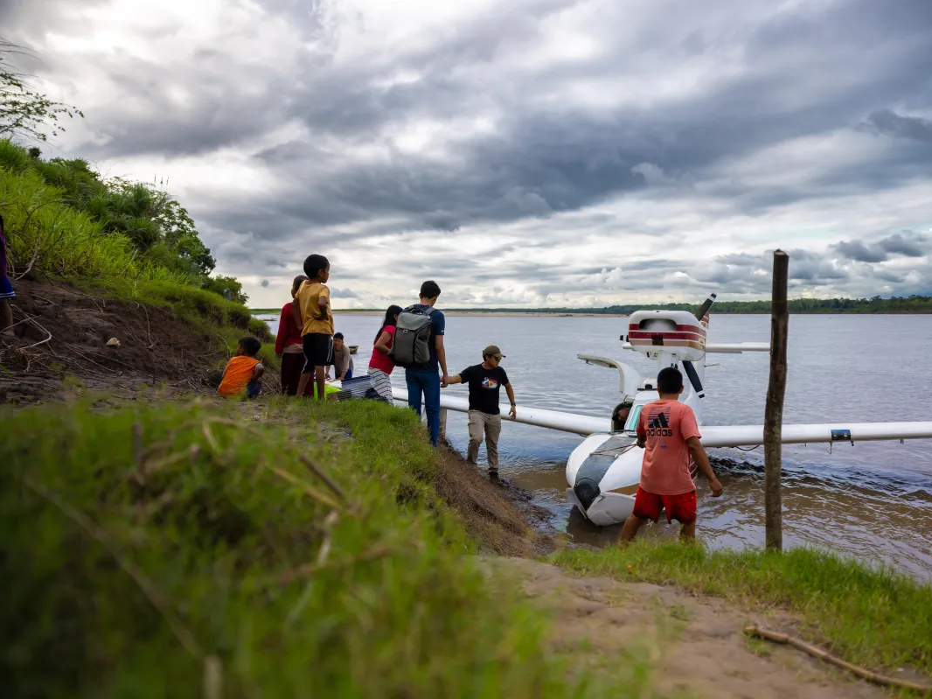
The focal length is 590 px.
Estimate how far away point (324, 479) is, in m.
2.273
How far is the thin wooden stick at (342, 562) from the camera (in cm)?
178.1
